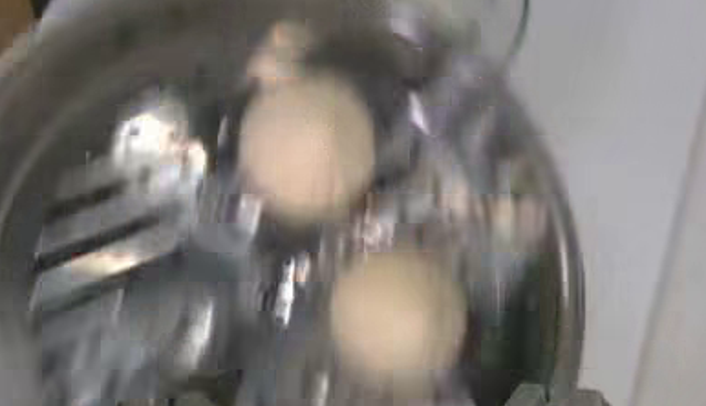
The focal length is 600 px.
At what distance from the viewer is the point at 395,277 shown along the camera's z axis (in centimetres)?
31.2

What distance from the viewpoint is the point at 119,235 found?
12.37 inches

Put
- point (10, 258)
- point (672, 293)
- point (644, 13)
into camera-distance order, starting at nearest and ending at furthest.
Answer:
point (10, 258) < point (672, 293) < point (644, 13)

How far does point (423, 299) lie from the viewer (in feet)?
1.002

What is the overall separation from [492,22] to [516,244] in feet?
1.107

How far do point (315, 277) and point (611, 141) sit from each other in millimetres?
399

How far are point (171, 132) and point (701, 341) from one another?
50.1cm

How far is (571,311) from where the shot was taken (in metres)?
0.297

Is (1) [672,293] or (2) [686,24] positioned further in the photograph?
(2) [686,24]

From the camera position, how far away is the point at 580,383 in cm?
53.0

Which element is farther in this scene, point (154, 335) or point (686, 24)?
point (686, 24)

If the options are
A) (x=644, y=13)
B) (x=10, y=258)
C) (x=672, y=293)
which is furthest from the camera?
(x=644, y=13)

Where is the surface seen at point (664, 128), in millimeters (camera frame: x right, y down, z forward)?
(312, -73, 616)

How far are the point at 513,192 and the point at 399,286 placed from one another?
0.076 meters

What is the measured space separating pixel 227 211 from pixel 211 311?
5.4cm

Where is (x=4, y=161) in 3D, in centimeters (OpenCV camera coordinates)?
(-15.9, -1.9, 27.1)

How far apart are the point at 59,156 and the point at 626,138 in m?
0.515

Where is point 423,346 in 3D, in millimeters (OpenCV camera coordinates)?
(36, 73, 304)

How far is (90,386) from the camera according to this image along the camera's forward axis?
11.54 inches

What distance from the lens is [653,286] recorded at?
0.572 m

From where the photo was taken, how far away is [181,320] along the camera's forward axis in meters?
0.312

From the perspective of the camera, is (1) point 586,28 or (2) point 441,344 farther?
(1) point 586,28

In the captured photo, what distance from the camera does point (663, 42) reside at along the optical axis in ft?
2.100
